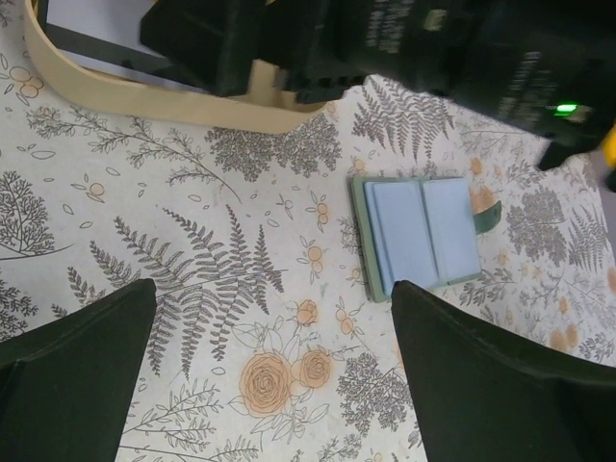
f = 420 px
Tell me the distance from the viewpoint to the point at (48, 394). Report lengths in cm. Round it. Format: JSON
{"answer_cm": 8}
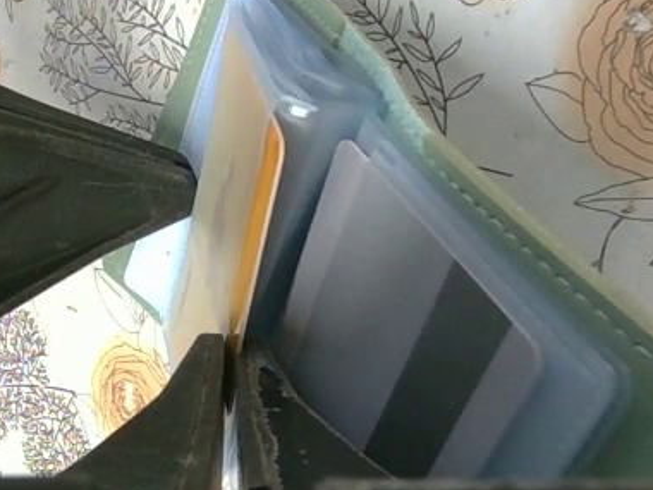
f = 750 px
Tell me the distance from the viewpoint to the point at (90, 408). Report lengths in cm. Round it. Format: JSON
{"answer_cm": 24}
